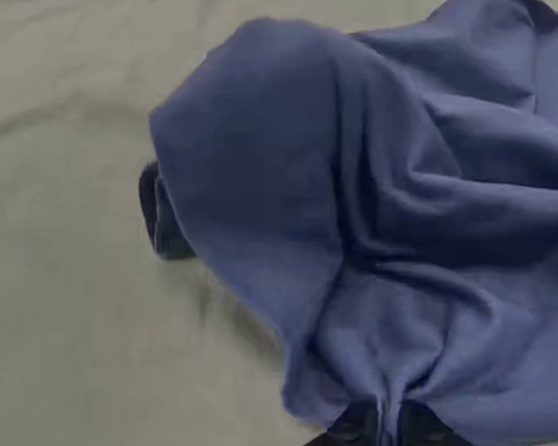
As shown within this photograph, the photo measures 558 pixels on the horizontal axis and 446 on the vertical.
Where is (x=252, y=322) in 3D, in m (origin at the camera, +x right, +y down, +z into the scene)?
(-0.011, 0.038, 0.146)

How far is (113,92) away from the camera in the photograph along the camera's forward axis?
0.224 meters

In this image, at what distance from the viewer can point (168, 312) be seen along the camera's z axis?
0.148 meters

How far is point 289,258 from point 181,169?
0.177 feet

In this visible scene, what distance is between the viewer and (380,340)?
0.141m

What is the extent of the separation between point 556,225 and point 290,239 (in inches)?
4.56

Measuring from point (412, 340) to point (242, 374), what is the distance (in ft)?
0.215

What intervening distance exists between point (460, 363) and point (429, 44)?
0.168 m

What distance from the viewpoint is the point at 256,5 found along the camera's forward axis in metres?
0.255

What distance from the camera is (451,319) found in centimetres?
13.9

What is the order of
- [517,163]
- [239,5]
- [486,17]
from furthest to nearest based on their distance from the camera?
[239,5] → [486,17] → [517,163]

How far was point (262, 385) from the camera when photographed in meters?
0.129

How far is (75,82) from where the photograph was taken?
0.782ft

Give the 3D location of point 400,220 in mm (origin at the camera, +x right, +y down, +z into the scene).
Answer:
(49, -1, 149)

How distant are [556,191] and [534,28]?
0.161 metres

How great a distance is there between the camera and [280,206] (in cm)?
14.9

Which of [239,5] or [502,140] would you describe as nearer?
[502,140]

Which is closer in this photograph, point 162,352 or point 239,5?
point 162,352

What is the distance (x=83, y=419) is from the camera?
0.131 meters

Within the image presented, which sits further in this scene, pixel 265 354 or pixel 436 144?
pixel 436 144

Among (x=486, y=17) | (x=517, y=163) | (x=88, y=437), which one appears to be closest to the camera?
(x=88, y=437)

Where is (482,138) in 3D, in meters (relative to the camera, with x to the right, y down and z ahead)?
(0.093, -0.041, 0.158)

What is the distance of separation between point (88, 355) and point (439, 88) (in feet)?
0.709
